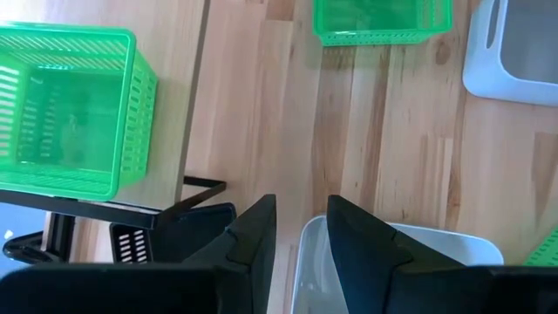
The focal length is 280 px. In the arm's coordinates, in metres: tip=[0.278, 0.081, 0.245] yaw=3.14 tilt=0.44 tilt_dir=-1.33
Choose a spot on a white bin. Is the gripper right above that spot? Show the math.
White bin: pixel (493, 72)
Spot straight below the gripper: (312, 190)
Gap right in the image ≈ 0.191 m
Gap up in the image ≈ 0.124 m
Image right, in the arm's axes = (cos(yaw), sin(yaw)) = (cos(3.14), sin(3.14)) = (-1.000, 0.002)
Image up, in the arm's axes = (-sin(yaw), cos(yaw)) = (-0.002, -1.000)
Move = gap right * image right + gap up * image up = 0.191 * (-1.000, 0.002) + 0.124 * (-0.002, -1.000) = (-0.191, -0.124) m
Target = tip + move = (0.278, 0.081) + (-0.191, -0.124) = (0.087, -0.043) m
Distance to move = sqrt((-0.191)^2 + (-0.124)^2) = 0.228 m
Lined up (within 0.02 m)? 0.228 >= 0.02, so no
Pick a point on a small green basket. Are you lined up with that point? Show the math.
Small green basket: pixel (543, 257)
Spot straight below the gripper: (312, 190)
Gap right in the image ≈ 0.264 m
Gap up in the image ≈ -0.077 m
Image right, in the arm's axes = (cos(yaw), sin(yaw)) = (cos(3.14), sin(3.14)) = (-1.000, 0.002)
Image up, in the arm's axes = (-sin(yaw), cos(yaw)) = (-0.002, -1.000)
Move = gap right * image right + gap up * image up = 0.264 * (-1.000, 0.002) + (-0.077) * (-0.002, -1.000) = (-0.264, 0.078) m
Target = tip + move = (0.278, 0.081) + (-0.264, 0.078) = (0.014, 0.159) m
Distance to move = sqrt((-0.264)^2 + 0.078^2) = 0.275 m
Lined up (within 0.02 m)? 0.275 >= 0.02, so no
